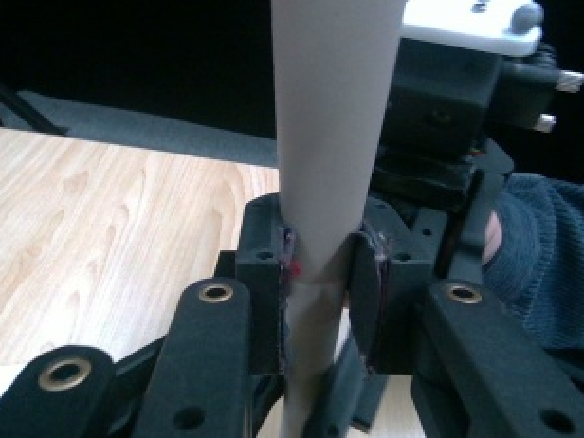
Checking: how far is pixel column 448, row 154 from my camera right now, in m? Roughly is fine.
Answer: Around 0.16 m.
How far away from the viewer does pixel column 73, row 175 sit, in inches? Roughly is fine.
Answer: Depth: 18 in.
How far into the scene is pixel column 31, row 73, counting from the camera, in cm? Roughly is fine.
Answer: Close to 148 cm.
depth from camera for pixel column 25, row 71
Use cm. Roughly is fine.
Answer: The depth is 148 cm.
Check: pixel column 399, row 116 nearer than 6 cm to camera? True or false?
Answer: false
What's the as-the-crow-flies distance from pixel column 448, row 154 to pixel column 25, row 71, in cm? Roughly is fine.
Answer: Roughly 177 cm.
